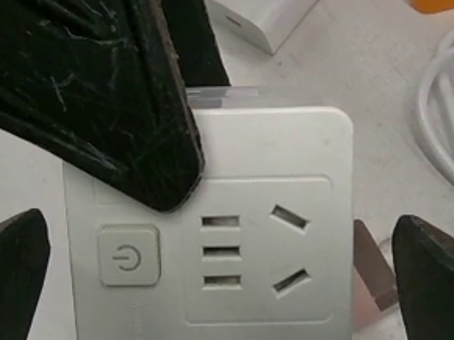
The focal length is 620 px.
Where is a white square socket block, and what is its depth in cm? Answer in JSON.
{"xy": [249, 300], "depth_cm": 12.7}
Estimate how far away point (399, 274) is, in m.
0.146
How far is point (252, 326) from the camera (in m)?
0.128
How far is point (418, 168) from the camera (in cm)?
30.4
